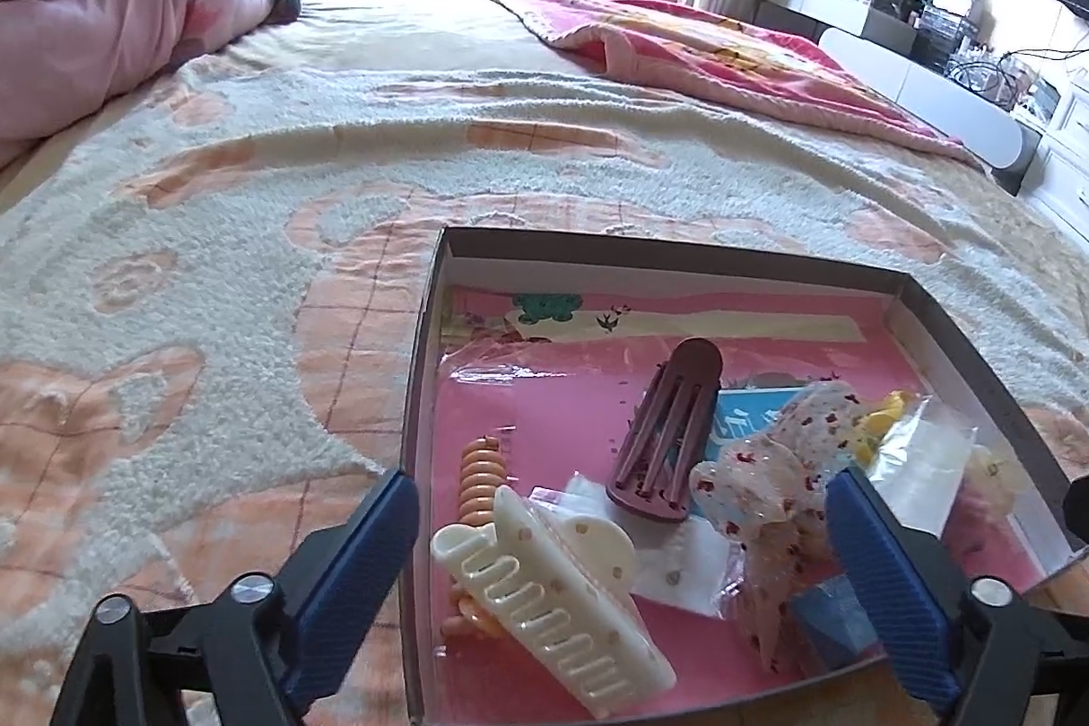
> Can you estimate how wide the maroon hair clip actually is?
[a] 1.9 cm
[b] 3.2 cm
b
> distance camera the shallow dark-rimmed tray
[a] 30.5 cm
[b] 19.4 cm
a
